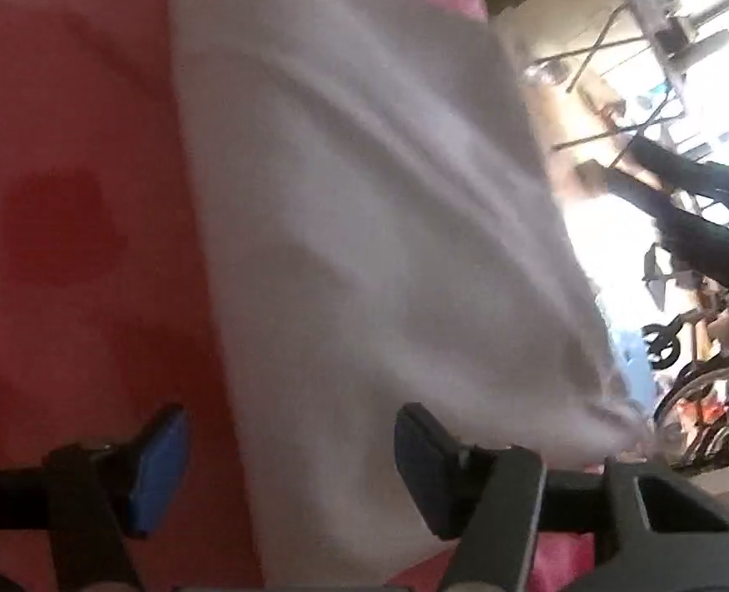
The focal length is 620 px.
Can you see whether pixel x=556, y=93 or pixel x=136, y=103 is farther from the camera?

Pixel x=556, y=93.

Range to pixel x=686, y=390? A rough figure will do.

174 cm.

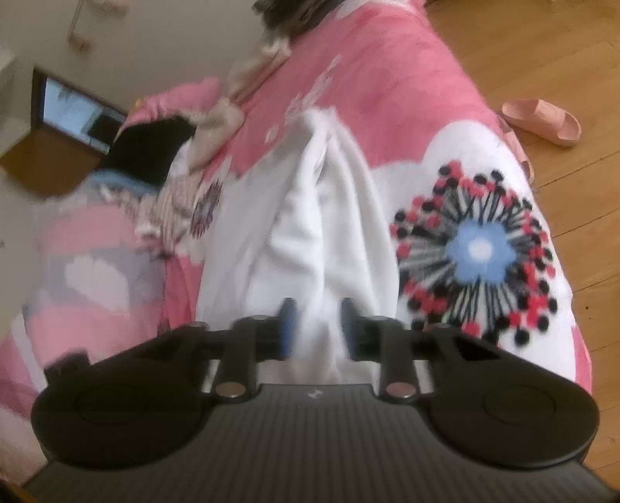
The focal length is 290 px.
Can you see whether pixel x=436, y=146 or pixel x=268, y=337 is farther from the camera?

Pixel x=436, y=146.

Range to pixel x=401, y=354? A rough figure will do.

7 cm.

